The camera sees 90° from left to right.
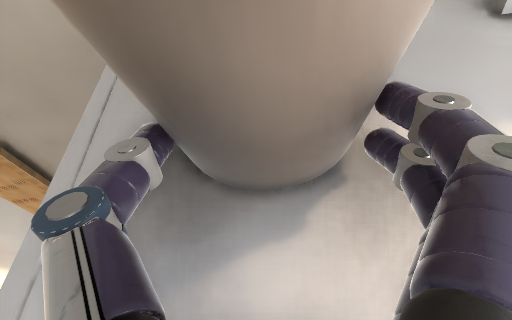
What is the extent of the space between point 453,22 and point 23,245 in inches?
12.97

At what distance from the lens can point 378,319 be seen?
0.10m

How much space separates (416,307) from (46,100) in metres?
0.48

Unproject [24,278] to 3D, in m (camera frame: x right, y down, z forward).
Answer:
(-0.110, 0.056, 0.123)

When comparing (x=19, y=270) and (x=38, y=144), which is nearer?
(x=19, y=270)

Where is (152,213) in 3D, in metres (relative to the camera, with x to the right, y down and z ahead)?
(-0.054, 0.028, 0.136)

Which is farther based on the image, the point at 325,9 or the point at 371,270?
the point at 371,270

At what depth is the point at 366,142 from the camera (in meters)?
0.13

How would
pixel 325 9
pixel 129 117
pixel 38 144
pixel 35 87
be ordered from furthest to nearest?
pixel 38 144 → pixel 35 87 → pixel 129 117 → pixel 325 9

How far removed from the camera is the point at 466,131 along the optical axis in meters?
0.07

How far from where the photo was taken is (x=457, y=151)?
0.07m

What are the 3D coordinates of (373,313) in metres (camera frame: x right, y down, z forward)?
(0.045, 0.059, 0.099)

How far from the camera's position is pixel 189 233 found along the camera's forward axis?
0.13 meters

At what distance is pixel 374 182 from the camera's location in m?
0.13

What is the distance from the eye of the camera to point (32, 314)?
11.3 cm

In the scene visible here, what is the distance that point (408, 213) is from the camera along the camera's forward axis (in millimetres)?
121

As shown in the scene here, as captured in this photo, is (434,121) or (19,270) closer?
(434,121)

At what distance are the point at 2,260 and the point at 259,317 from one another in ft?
3.81

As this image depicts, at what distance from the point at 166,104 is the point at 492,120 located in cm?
17.5

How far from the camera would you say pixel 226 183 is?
0.14m

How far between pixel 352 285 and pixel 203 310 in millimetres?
62

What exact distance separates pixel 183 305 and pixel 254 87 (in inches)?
3.71

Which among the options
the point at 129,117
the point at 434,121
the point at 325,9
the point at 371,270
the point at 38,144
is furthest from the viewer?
the point at 38,144
